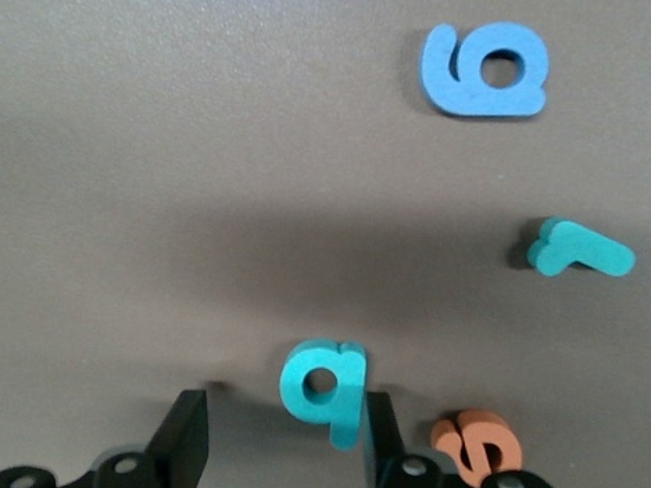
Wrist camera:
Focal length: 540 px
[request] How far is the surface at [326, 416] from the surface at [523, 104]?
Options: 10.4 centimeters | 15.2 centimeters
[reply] 10.4 centimeters
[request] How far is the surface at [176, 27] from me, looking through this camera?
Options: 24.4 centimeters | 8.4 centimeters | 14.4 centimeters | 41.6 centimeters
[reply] 14.4 centimeters
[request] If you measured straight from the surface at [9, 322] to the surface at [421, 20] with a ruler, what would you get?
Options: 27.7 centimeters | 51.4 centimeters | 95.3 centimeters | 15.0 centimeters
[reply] 15.0 centimeters
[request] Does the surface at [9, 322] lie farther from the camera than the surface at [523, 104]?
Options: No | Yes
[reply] Yes
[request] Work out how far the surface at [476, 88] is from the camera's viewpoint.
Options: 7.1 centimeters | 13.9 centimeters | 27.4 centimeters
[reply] 13.9 centimeters
